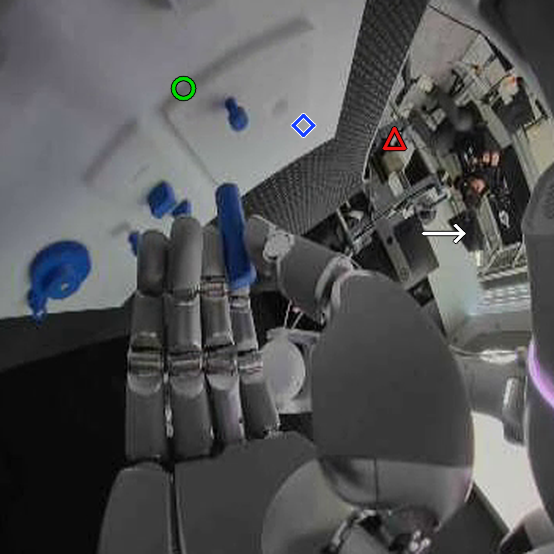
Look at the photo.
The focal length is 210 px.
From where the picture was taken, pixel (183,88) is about 11.2 cm away.
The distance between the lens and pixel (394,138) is 107.0 cm.
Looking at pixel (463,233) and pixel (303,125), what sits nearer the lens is pixel (303,125).
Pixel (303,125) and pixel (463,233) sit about 315.1 cm from each other.
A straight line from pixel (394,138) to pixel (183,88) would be 135.3 cm long.
